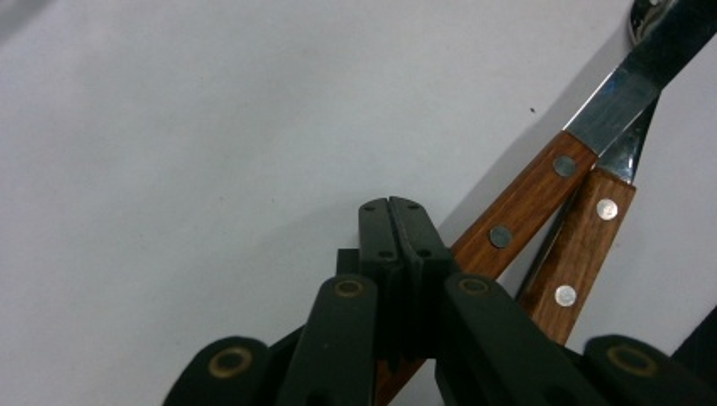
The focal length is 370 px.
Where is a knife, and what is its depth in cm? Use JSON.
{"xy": [486, 249], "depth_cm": 10.1}
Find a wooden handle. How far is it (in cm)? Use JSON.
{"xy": [569, 271], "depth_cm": 10.7}
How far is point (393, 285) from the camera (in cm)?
7.4
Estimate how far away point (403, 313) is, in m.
0.08
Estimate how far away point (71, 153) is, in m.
0.11
